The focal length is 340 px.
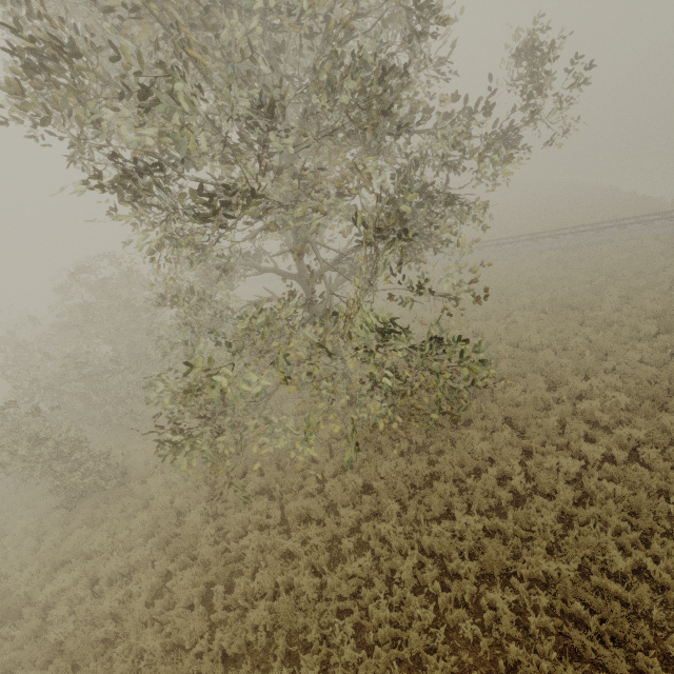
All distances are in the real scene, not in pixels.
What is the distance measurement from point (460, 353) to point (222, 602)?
25.4 feet

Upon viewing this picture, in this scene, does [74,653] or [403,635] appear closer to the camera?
[403,635]

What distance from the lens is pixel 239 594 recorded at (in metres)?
7.60

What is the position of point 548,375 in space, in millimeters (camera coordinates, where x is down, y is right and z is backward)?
(1306, 7176, -11453)

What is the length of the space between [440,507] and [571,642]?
10.2ft

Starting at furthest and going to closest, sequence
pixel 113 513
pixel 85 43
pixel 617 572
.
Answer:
pixel 113 513 → pixel 617 572 → pixel 85 43

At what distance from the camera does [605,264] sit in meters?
18.3

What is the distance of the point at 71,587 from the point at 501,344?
15.4 meters

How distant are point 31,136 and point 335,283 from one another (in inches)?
336

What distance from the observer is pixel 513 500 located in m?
8.18

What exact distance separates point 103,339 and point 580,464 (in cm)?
2045

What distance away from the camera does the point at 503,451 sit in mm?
8742

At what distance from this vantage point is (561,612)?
6086 mm

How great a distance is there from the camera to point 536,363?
1209 centimetres

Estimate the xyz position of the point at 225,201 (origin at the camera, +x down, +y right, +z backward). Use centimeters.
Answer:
(-181, -148, -450)

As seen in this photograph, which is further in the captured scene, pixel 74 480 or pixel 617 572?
pixel 74 480

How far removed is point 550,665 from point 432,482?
4186mm

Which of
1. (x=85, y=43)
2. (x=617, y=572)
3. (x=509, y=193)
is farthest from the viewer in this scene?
(x=509, y=193)

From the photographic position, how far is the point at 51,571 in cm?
977

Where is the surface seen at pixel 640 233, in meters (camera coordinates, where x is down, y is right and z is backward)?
(-6.41, 18.78, -20.83)

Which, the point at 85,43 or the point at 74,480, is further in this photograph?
the point at 74,480

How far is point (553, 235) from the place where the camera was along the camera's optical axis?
24.0 metres
